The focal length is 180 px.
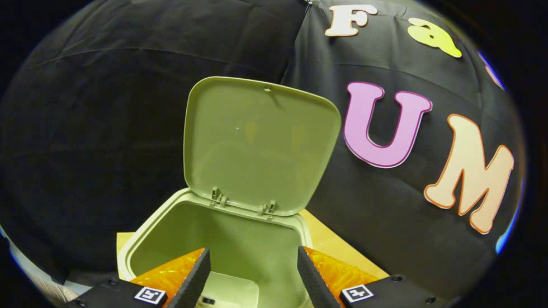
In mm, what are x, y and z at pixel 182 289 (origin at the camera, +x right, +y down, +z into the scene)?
(-49, 85, 60)

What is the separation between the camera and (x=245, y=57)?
57.2 centimetres

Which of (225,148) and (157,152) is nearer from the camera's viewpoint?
(225,148)

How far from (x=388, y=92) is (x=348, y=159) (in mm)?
327

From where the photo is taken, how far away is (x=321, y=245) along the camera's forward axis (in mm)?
574

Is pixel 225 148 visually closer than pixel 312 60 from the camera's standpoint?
Yes

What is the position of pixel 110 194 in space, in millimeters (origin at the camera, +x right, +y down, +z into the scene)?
(-739, 187, 522)

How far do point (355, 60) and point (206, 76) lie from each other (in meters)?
0.58

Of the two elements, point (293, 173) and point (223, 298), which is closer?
point (293, 173)

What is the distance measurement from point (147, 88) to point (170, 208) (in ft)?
1.92

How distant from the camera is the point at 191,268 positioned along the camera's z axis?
3.45 inches

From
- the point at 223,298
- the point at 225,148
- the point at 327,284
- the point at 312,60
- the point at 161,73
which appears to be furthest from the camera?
the point at 312,60

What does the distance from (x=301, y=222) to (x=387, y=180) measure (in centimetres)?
40.7

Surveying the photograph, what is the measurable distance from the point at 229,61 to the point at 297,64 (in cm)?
32.6

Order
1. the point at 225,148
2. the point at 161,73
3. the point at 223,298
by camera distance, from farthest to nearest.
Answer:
1. the point at 161,73
2. the point at 223,298
3. the point at 225,148

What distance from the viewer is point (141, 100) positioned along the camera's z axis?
0.51 m

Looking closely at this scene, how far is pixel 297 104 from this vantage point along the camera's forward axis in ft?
0.60

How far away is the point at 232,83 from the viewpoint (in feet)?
0.57

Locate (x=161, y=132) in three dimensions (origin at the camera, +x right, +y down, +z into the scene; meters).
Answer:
(-0.418, -0.103, 0.570)

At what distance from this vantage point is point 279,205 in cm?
25.4

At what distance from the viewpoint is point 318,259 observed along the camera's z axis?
108 millimetres

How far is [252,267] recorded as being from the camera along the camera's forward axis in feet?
1.06

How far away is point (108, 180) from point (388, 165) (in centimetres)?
111.8
